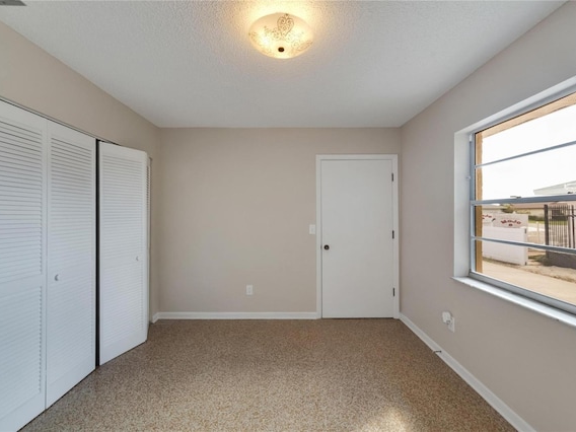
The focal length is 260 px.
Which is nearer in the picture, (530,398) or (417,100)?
(530,398)

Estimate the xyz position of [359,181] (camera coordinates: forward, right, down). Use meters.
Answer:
(3.32, 0.91, -0.45)

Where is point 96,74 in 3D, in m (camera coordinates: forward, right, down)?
(2.00, -1.50, -1.11)

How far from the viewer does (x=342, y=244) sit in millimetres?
3324

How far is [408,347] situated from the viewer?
2.61 m

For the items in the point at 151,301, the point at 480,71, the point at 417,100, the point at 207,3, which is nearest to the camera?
the point at 207,3

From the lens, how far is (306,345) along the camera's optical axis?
2.66 metres

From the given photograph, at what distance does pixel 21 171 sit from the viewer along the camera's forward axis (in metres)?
1.57

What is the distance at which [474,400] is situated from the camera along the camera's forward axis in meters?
1.88

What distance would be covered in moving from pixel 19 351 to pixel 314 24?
2664mm

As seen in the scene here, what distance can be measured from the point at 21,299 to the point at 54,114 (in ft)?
4.13

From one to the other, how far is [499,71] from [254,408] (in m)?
2.84

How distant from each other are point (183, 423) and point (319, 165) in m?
2.80

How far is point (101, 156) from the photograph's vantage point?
223 cm

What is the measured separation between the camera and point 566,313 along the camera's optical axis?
1451 millimetres

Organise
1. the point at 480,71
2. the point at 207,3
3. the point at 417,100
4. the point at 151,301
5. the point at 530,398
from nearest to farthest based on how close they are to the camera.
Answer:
the point at 207,3 < the point at 530,398 < the point at 480,71 < the point at 417,100 < the point at 151,301

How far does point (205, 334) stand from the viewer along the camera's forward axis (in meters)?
2.88

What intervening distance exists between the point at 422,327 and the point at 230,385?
205 cm

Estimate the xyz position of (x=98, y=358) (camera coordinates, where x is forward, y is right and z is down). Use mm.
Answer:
(2242, -1669, 1256)

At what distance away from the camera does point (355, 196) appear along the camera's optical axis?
3318 mm

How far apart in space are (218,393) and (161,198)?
234 centimetres

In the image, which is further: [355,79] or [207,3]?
[355,79]
